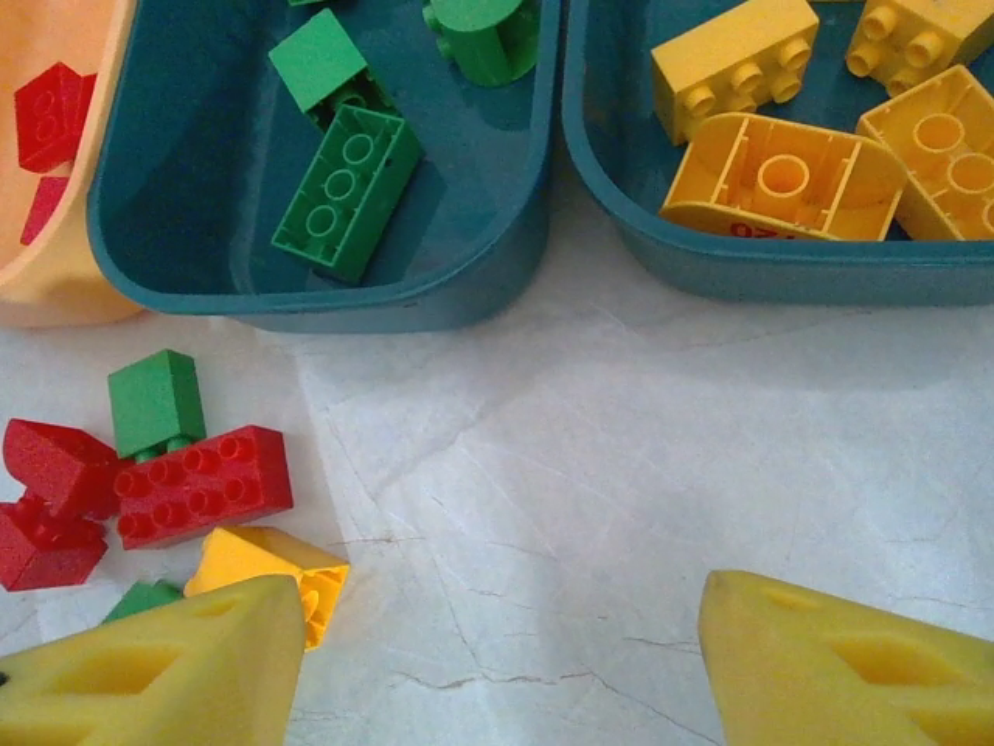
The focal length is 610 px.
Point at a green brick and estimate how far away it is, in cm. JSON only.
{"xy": [157, 401], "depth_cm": 24.7}
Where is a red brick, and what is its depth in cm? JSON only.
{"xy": [204, 484], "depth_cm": 22.7}
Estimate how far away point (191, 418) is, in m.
0.251
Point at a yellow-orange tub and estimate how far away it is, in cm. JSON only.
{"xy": [47, 280], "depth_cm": 22.1}
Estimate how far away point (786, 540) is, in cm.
18.7
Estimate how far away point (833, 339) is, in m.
0.197
